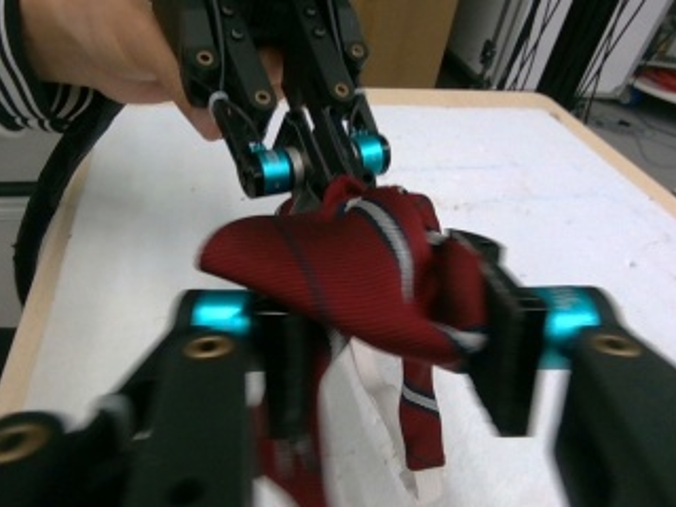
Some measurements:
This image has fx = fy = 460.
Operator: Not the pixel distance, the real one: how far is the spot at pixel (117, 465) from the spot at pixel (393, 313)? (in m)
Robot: 0.048 metres.
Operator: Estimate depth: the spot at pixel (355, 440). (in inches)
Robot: 8.9 inches.
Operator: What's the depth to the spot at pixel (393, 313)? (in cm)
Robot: 8.0 centimetres.
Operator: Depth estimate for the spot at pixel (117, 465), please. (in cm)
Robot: 6.3 centimetres.
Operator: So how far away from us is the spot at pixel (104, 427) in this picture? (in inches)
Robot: 2.5 inches.
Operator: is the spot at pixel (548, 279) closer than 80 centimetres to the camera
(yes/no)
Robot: Yes.
